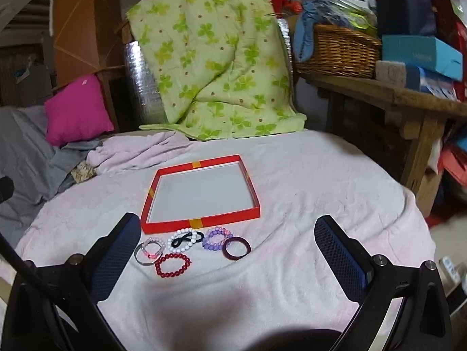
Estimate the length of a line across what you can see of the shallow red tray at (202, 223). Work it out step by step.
True size ≈ 29.0 cm
Opposite edges: (143, 204), (253, 185)
Size in the image = √((253 − 143)² + (204 − 185)²) = 112 px
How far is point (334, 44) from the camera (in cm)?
67.5
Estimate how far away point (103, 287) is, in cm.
6.1
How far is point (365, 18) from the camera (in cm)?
62.1
